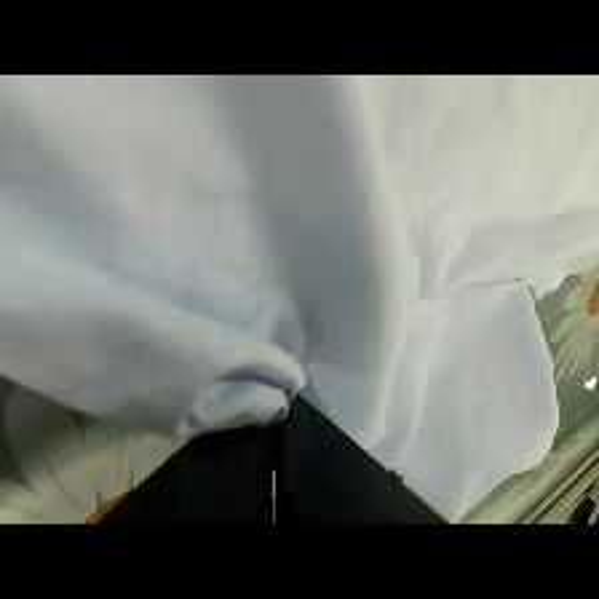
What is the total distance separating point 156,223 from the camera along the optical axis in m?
0.118

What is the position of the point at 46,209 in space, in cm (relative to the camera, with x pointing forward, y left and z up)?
(10.5, 3.8, 1.6)

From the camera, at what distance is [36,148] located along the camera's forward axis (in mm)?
99

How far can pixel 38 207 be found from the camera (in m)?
0.104

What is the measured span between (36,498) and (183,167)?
7.3 cm

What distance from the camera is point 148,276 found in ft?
0.398

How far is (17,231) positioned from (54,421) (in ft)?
0.131

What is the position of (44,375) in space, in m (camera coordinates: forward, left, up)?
(0.116, 0.043, -0.012)

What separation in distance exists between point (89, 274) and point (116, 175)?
18 mm

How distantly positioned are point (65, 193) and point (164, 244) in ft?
0.072

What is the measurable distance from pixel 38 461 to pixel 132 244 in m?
0.047

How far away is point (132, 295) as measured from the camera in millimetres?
120

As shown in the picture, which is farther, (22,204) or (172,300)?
(172,300)

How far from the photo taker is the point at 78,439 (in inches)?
5.09

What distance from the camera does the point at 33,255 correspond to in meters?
0.106

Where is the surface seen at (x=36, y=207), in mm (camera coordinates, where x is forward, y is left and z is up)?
(103, 39, 17)

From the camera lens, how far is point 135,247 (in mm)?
117

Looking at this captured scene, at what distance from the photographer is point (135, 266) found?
119 millimetres

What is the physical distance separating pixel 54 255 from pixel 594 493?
445 mm
